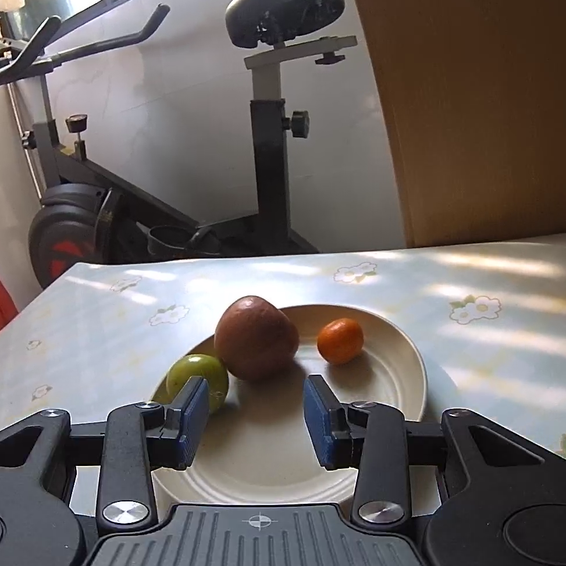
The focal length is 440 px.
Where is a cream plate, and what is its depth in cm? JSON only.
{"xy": [368, 372], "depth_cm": 29.7}
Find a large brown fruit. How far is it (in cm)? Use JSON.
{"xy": [256, 345], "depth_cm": 30.1}
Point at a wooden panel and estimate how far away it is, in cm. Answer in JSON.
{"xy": [508, 52], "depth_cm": 31.8}
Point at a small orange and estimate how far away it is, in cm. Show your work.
Position in the image: (340, 341)
Opposite edges: (320, 354), (361, 328)
Apparent size = sqrt((361 - 320)**2 + (354 - 328)**2) = 49 px
Real size ~ 3.6 cm
Distance from the camera = focal length * real size / apparent size = 440 * 3.6 / 49 = 32.3 cm
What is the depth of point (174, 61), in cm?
102.6
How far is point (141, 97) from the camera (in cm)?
111.6
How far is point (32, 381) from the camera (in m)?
0.427
